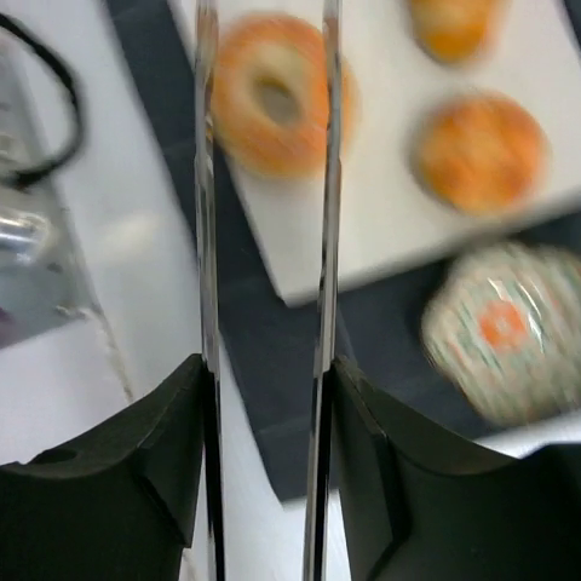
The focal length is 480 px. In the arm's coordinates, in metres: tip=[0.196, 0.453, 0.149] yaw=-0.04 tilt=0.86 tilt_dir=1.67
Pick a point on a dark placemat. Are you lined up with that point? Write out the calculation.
Dark placemat: at (270, 335)
Spot straight below the gripper: (308, 328)
Error right in the image ~ -0.025 m
Error up in the image ~ -0.005 m
Image right, in the arm's axes = (cos(yaw), sin(yaw)) = (cos(-0.04), sin(-0.04)) = (0.999, -0.040)
Image up, in the arm's axes = (-sin(yaw), cos(yaw)) = (0.040, 0.999)
Move = error right * image right + error up * image up = -0.025 * (0.999, -0.040) + (-0.005) * (0.040, 0.999) = (-0.025, -0.004) m
Goal = tip + move = (0.196, 0.453) + (-0.025, -0.004) = (0.171, 0.449) m
Length of the move = sqrt((-0.025)**2 + (-0.004)**2) = 0.025 m
Lined up (within 0.02 m)? 0.025 >= 0.02, so no
